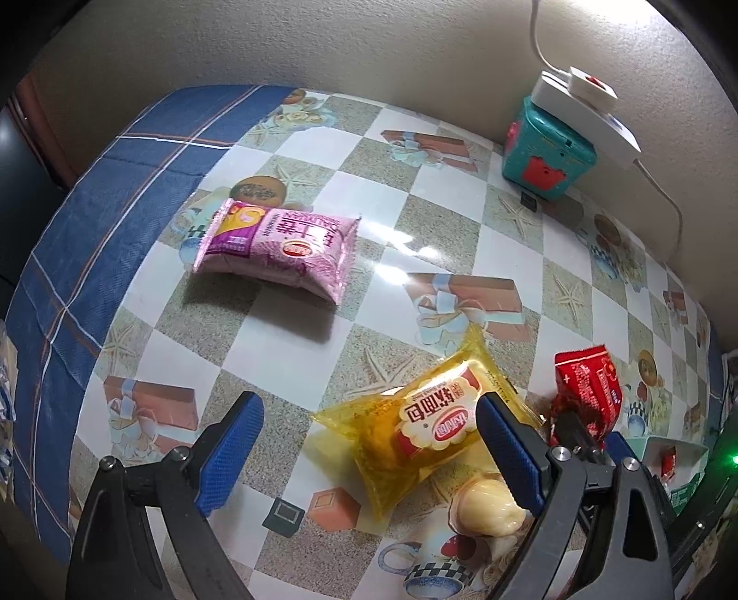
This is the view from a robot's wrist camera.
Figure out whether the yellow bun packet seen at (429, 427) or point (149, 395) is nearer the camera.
The yellow bun packet seen at (429, 427)
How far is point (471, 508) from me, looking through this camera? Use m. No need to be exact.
Around 0.13 m
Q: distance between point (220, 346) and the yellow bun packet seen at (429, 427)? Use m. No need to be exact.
Around 0.13 m
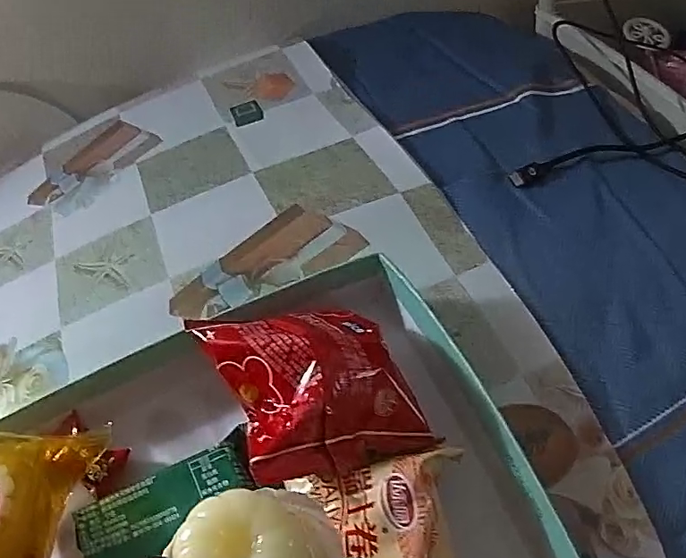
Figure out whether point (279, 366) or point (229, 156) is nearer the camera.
Point (279, 366)
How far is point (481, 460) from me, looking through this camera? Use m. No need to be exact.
Around 0.20 m
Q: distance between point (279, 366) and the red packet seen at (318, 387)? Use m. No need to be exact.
Around 0.02 m
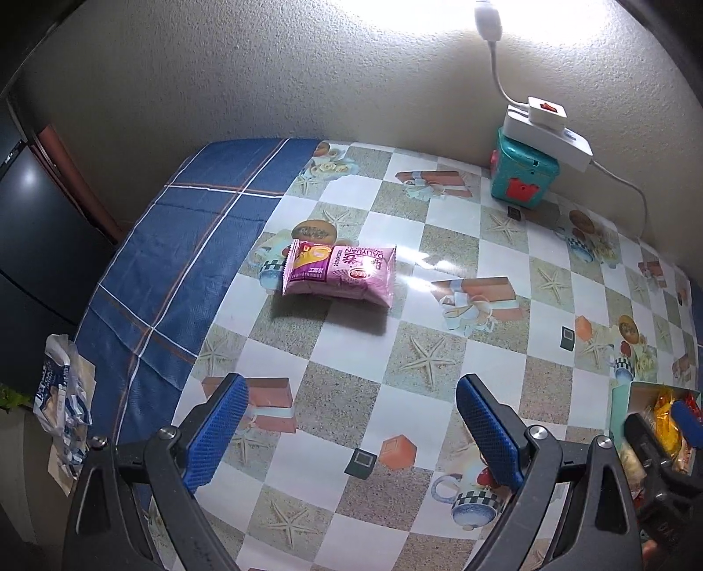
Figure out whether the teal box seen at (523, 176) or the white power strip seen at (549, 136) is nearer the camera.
The white power strip
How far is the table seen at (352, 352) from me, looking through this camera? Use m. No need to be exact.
Around 0.23 m
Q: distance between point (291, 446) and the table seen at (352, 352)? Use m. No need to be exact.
Around 0.10 m
